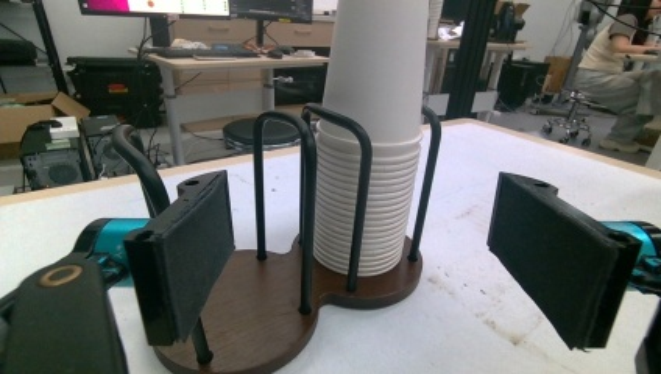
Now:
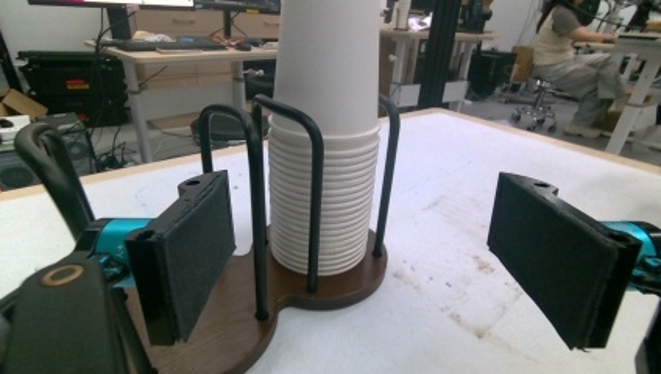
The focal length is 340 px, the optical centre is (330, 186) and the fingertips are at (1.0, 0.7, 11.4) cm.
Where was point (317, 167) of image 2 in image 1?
[364, 172]
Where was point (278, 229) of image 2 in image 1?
[320, 230]
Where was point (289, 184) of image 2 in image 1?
[334, 188]
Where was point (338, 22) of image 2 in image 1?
[389, 36]
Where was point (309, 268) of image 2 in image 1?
[349, 268]
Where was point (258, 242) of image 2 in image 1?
[307, 241]
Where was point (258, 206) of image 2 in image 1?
[310, 208]
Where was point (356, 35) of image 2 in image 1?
[405, 46]
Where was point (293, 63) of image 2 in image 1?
[344, 72]
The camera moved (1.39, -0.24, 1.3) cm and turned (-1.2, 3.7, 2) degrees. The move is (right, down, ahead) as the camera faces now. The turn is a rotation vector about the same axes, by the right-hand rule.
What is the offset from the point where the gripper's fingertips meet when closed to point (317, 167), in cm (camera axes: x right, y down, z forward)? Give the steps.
Match in image 1: (364, 172)
Lens distortion: small
Corrected for the turn = (364, 172) rotated by (1.2, -3.7, -2) degrees = (341, 164)
Parallax in x = 341 - 317 = 24 px
Pixels from centre = 341 - 330 = 11 px
Depth = (focal length * move right - pixels from centre * move ahead) / parallax = (340 * 1.39 - 11 * 1.3) / 24 = (472.6 - 14.3) / 24 = 458.3 / 24 = 19.1 cm
Right of the camera = (x - centre x) * depth / focal length = (317 - 330) * 19.1 / 340 = -0.7 cm
Down from the camera = (y - centre y) * depth / focal length = (167 - 186) * 19.1 / 340 = -1.1 cm
From the fingertips = (right, down, depth) - fingertips = (-0.7, -1.1, 19.1) - (1.0, 0.7, 11.4) = (-1.7, -1.8, 7.7) cm
Between the fingers? no
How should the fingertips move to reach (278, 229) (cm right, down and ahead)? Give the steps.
Match in image 1: (320, 230)
Lens distortion: small
Corrected for the turn = (320, 230) rotated by (1.2, -3.7, -2) degrees = (299, 224)
Parallax in x = 299 - 278 = 21 px
Pixels from centre = 299 - 330 = -31 px
Depth = (focal length * move right - pixels from centre * move ahead) / parallax = (340 * 1.39 - (-31) * 1.3) / 21 = (472.6 - (-40.3)) / 21 = 512.9 / 21 = 24.4 cm
Right of the camera = (x - centre x) * depth / focal length = (278 - 330) * 24.4 / 340 = -3.7 cm
Down from the camera = (y - centre y) * depth / focal length = (229 - 186) * 24.4 / 340 = 3.1 cm
From the fingertips = (right, down, depth) - fingertips = (-3.7, 3.1, 24.4) - (1.0, 0.7, 11.4) = (-4.7, 2.4, 13.0) cm
Between the fingers? no
